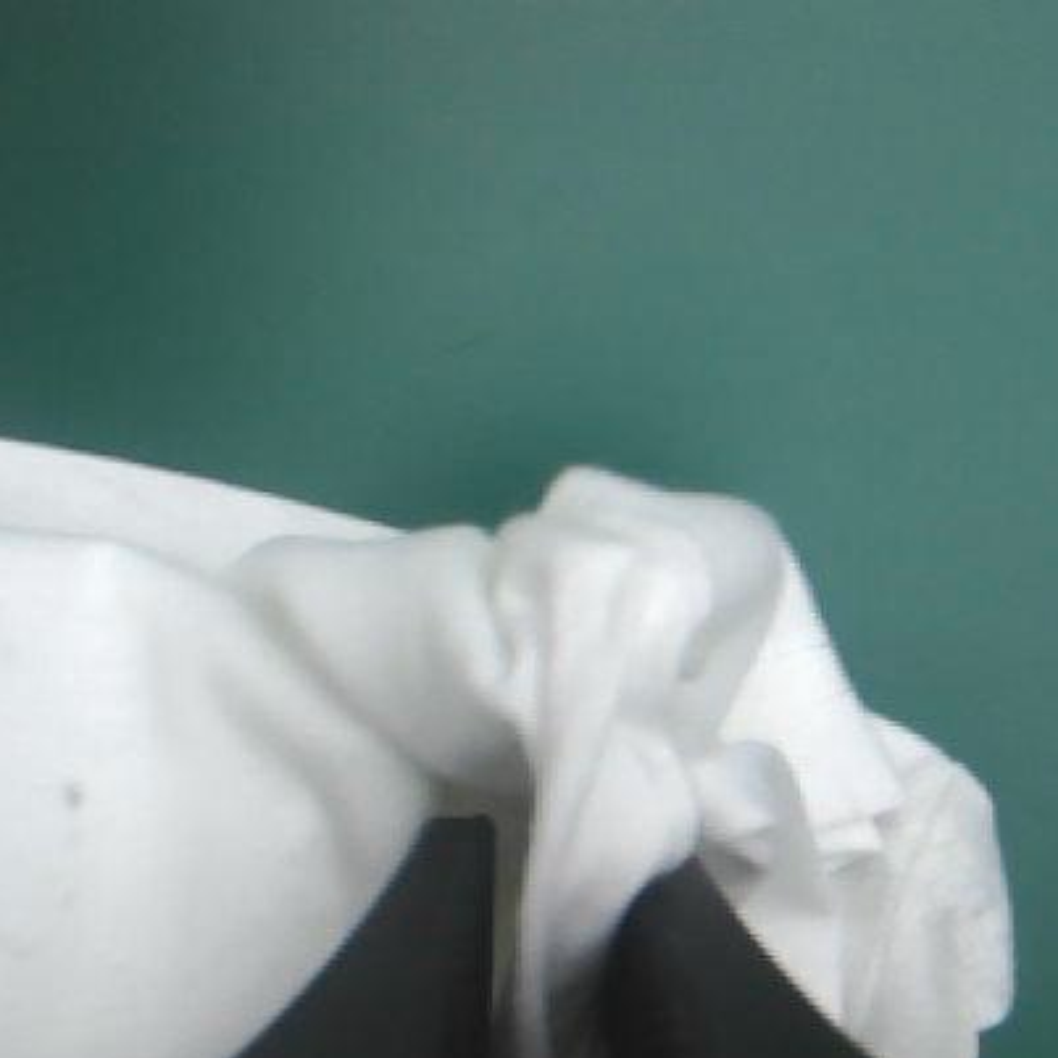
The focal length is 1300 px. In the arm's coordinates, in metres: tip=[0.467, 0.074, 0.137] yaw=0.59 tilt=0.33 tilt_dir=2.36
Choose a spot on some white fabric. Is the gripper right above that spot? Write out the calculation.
White fabric: at (14, 682)
Spot straight below the gripper: (549, 912)
Gap right in the image ~ -0.059 m
Gap up in the image ~ 0.018 m
Image right, in the arm's axes = (cos(yaw), sin(yaw)) = (cos(0.59), sin(0.59)) = (0.831, 0.556)
Image up, in the arm's axes = (-sin(yaw), cos(yaw)) = (-0.556, 0.831)
Move = gap right * image right + gap up * image up = -0.059 * (0.831, 0.556) + 0.018 * (-0.556, 0.831) = (-0.059, -0.018) m
New position = tip + move = (0.467, 0.074) + (-0.059, -0.018) = (0.408, 0.056) m
Distance to move = sqrt((-0.059)**2 + (-0.018)**2) = 0.062 m
Lined up (within 0.02 m)? 0.062 >= 0.02, so no
